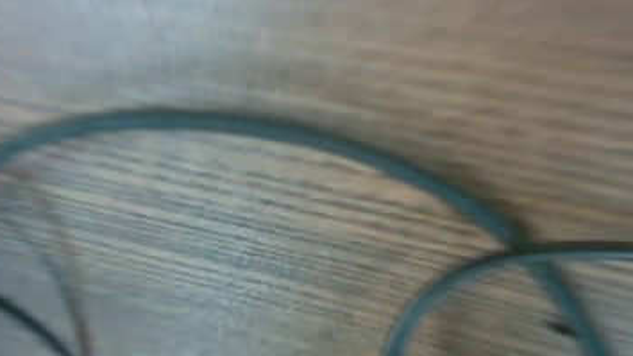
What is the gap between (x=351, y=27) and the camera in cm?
10.9

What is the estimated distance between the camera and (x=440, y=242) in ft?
0.387

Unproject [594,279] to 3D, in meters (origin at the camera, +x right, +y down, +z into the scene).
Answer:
(0.054, 0.020, 0.111)

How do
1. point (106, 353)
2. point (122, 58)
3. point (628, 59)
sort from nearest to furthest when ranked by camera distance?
point (628, 59) < point (122, 58) < point (106, 353)

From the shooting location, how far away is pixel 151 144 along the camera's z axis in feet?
0.428

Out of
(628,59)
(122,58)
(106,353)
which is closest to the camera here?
(628,59)

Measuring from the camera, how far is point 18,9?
0.128 m

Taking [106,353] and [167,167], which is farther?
[106,353]

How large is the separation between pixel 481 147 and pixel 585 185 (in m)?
0.020

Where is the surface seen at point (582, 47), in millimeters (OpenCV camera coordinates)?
(45, -22, 98)

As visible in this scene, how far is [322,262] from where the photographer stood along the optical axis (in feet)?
0.419

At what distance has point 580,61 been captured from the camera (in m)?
0.099

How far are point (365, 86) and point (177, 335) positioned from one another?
8.2cm

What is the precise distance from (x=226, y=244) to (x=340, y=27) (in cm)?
5.5

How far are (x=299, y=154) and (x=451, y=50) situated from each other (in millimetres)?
36

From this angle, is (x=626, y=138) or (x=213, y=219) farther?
(x=213, y=219)

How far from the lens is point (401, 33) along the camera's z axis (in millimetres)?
107

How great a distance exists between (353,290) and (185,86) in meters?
0.057

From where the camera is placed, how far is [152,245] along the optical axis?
140 millimetres

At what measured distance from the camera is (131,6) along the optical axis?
0.120 m

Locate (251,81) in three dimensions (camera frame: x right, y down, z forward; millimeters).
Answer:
(-13, -19, 118)

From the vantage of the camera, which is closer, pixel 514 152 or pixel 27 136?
pixel 514 152
